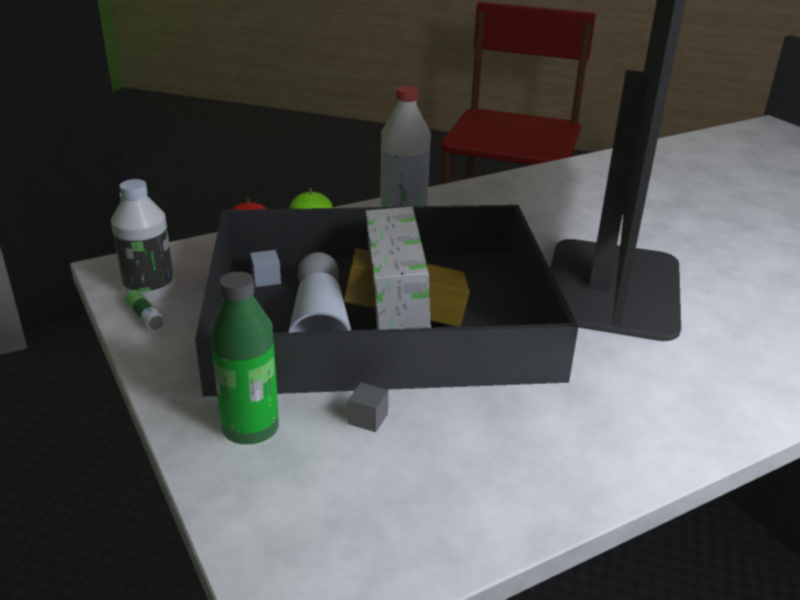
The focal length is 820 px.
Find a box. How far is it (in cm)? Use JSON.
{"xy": [398, 269], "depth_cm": 90.5}
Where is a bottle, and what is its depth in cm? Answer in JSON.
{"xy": [405, 153], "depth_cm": 112.9}
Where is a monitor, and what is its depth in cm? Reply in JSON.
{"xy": [650, 267], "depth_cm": 111.3}
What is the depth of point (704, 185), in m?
1.376
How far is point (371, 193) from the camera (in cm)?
354.3
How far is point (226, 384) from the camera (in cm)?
77.4
